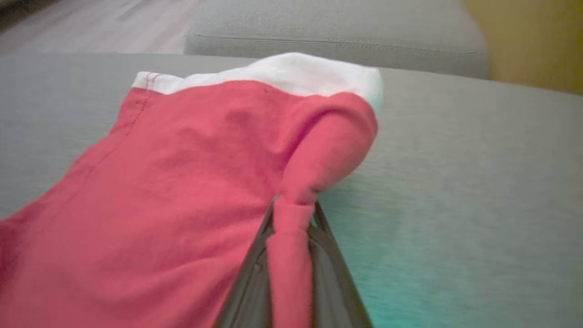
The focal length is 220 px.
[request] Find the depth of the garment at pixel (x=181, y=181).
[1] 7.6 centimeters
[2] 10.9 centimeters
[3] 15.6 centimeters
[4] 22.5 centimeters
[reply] [2] 10.9 centimeters
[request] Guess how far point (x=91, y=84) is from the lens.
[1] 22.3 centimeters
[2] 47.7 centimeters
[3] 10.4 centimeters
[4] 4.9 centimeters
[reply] [1] 22.3 centimeters
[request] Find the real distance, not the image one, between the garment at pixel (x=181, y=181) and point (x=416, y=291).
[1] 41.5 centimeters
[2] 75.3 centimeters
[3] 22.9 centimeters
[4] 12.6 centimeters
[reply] [4] 12.6 centimeters
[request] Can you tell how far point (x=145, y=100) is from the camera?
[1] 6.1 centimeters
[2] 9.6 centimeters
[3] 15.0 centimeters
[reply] [3] 15.0 centimeters
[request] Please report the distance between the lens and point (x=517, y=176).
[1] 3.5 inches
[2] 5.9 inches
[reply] [2] 5.9 inches
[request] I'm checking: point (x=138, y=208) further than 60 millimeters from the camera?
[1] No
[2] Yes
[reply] [2] Yes
